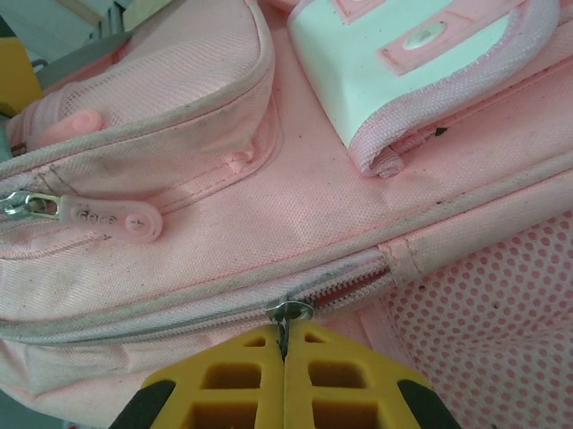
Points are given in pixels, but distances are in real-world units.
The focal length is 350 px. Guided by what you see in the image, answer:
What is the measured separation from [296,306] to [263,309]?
0.01m

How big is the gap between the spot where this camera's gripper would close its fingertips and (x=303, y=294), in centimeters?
1.6

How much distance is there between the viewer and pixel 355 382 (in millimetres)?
71

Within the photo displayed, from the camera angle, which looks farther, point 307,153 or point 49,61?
point 49,61

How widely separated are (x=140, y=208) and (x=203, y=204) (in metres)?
0.02

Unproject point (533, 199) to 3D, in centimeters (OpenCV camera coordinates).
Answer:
(6.8, -0.4, 9.7)

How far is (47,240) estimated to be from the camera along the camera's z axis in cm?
12.7

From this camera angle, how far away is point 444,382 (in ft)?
0.35

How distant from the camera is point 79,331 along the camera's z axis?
116 millimetres

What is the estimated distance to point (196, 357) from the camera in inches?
2.84

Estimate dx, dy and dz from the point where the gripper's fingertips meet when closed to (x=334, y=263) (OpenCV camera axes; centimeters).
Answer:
(1.3, -2.1, 1.0)

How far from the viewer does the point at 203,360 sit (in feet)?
0.23

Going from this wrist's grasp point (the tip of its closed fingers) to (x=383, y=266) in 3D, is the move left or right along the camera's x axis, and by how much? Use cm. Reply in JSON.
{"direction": "right", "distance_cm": 2.7}

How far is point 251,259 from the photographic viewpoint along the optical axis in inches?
4.23

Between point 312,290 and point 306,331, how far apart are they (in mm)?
20

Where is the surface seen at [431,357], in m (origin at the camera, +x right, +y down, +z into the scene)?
(0.045, 0.046, 0.110)

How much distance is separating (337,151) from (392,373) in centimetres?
7.7

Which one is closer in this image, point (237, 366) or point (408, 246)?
point (237, 366)

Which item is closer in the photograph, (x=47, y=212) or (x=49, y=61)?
(x=47, y=212)

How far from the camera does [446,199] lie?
10.0 cm

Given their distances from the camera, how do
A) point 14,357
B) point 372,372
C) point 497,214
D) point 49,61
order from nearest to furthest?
1. point 372,372
2. point 497,214
3. point 14,357
4. point 49,61

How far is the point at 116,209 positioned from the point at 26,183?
2.9 centimetres

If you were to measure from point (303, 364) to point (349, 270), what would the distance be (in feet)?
0.12

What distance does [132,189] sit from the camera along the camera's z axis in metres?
0.13

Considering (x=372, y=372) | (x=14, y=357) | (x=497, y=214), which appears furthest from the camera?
(x=14, y=357)

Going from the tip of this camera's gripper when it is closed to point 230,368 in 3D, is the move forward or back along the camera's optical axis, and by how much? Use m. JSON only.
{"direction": "back", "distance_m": 0.022}

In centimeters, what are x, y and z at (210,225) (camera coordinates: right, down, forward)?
(-2.6, 0.4, 11.9)
